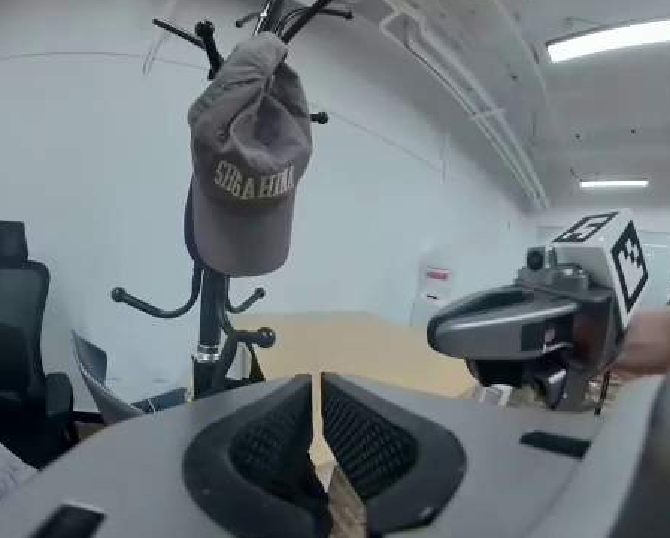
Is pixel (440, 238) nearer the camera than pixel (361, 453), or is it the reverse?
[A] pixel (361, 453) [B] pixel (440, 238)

[A] pixel (361, 453)

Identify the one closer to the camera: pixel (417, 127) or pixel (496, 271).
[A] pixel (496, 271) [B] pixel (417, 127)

[B] pixel (417, 127)

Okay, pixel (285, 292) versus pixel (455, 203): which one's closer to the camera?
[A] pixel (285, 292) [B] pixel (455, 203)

[A] pixel (285, 292)

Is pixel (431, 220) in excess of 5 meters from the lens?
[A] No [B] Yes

[A] No

